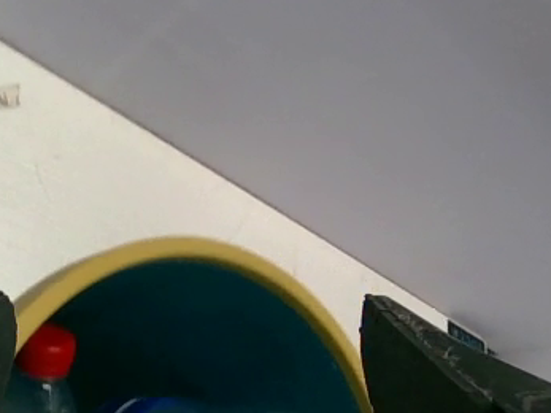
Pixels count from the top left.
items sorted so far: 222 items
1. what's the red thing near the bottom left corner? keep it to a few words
a red bottle cap
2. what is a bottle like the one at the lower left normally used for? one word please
drinking
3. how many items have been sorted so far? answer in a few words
222 items
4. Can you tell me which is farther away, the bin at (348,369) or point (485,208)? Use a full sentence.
In terms of distance to the camera, between the bin at (348,369) and point (485,208) the larger belongs to point (485,208).
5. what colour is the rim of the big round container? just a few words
yellow
